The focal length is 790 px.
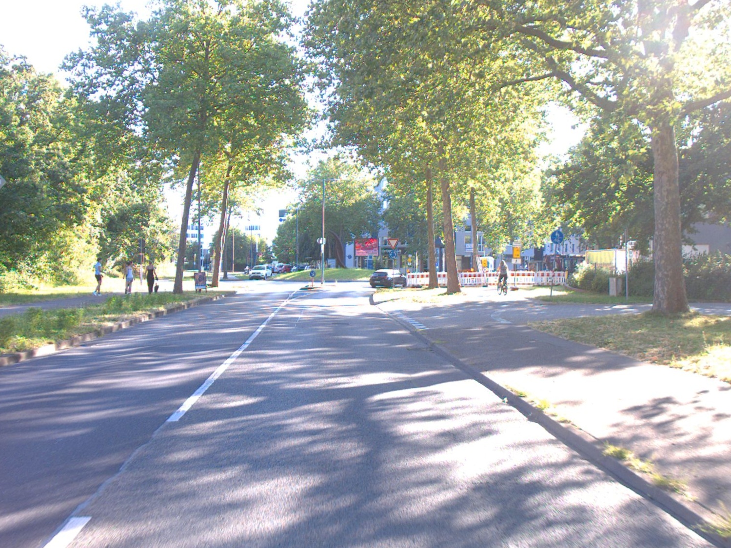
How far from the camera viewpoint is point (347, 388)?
390 inches

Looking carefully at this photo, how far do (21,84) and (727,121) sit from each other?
4825 centimetres

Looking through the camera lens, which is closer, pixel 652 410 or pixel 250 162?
pixel 652 410

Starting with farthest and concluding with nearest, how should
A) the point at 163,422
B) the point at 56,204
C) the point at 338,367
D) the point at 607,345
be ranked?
the point at 56,204 → the point at 607,345 → the point at 338,367 → the point at 163,422

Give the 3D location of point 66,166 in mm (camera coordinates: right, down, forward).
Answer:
(-21010, -7164, 54643)

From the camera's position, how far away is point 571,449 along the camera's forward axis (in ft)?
22.9

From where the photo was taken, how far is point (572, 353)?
1385 centimetres

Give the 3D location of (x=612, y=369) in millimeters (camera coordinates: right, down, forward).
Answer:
(3592, 1333, 11626)

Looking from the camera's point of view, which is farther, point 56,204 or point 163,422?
point 56,204

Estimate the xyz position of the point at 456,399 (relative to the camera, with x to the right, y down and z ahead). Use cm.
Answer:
(106, 140, 928)

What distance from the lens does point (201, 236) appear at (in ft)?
140

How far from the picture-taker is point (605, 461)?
6.55m

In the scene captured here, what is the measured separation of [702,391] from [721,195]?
29.4 metres

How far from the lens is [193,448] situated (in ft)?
21.1

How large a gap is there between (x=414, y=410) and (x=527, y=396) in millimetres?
1648

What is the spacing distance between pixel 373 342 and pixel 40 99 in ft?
151

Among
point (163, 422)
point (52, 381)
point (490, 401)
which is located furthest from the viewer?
point (52, 381)

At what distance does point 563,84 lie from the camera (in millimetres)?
24928

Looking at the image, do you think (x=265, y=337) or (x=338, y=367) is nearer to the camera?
(x=338, y=367)

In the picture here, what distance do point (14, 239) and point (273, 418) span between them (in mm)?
39400

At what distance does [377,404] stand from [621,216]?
3638 centimetres

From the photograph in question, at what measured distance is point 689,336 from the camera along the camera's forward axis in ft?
49.8

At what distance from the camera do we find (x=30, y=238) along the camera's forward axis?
42531 millimetres
